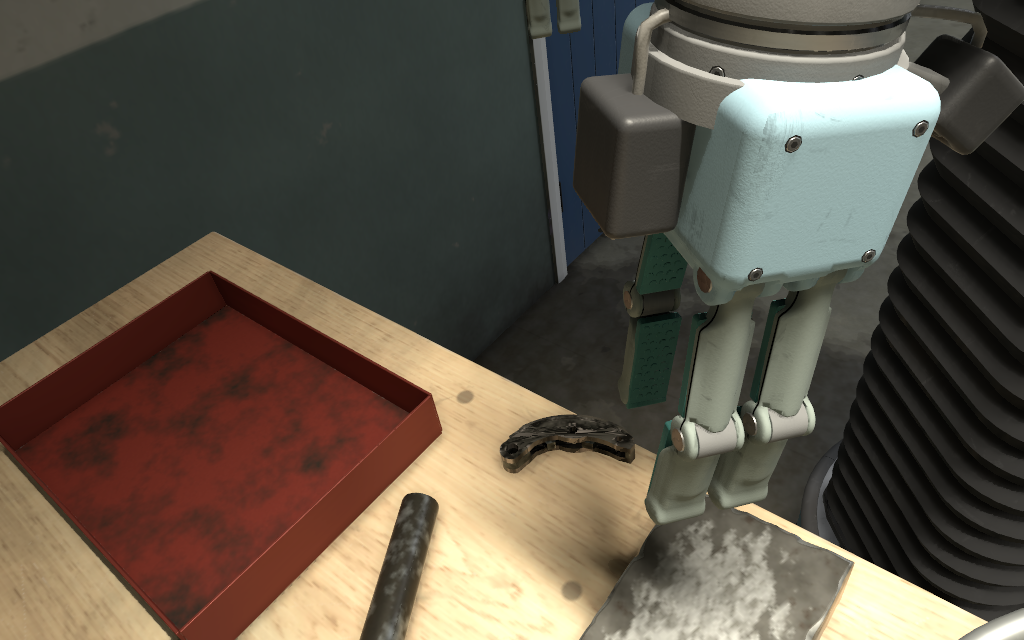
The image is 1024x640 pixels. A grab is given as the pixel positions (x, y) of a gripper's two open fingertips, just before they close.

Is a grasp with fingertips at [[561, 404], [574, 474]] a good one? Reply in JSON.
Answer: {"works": true}

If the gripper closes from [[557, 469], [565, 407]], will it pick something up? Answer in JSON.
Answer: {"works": true}

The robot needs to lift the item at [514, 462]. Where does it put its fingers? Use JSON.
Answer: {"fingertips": [[564, 411], [568, 465]]}

